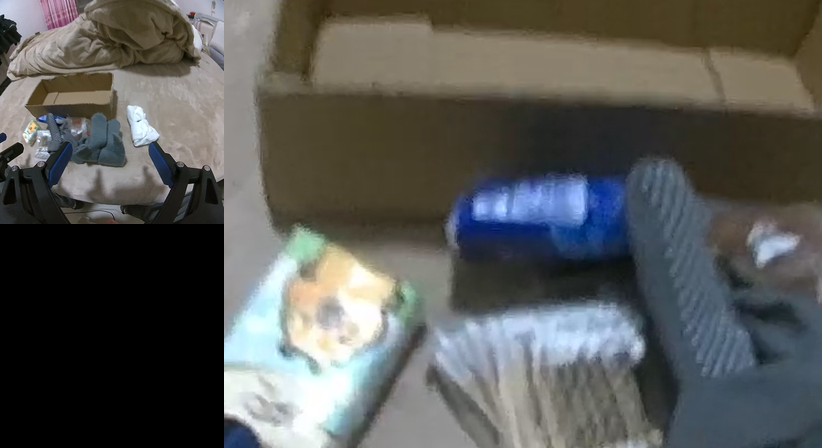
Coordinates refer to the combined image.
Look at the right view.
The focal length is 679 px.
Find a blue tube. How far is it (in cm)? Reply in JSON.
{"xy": [534, 216], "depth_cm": 19.1}
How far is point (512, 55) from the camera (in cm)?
29.9
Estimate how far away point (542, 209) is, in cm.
19.1
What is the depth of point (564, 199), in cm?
19.1
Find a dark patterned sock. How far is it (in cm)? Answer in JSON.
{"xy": [688, 298], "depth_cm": 18.4}
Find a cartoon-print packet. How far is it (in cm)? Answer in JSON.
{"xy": [314, 370], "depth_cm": 17.9}
